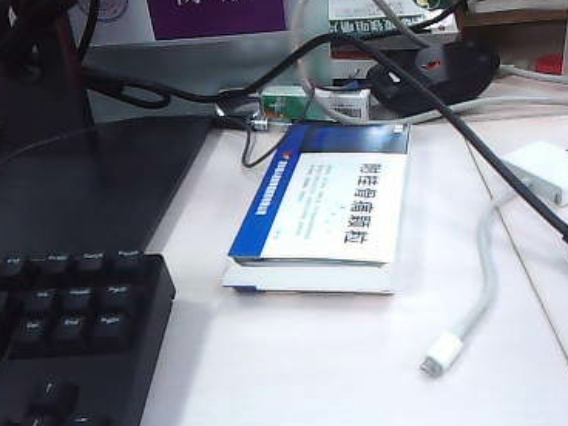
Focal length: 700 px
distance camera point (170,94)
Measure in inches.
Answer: Maybe 24.4 inches.
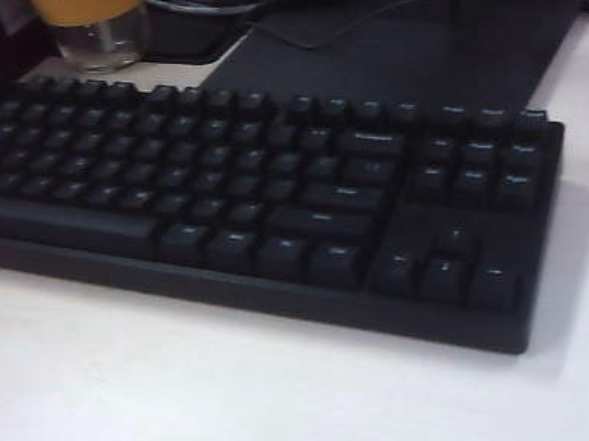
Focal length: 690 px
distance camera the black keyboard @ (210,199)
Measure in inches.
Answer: Maybe 13.0 inches.
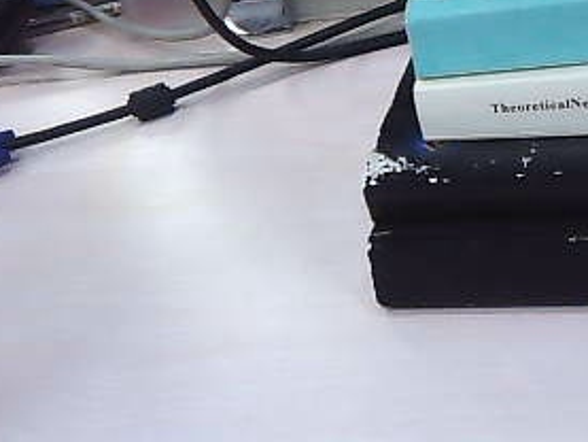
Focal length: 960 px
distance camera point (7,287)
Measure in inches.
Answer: Maybe 16.8 inches.
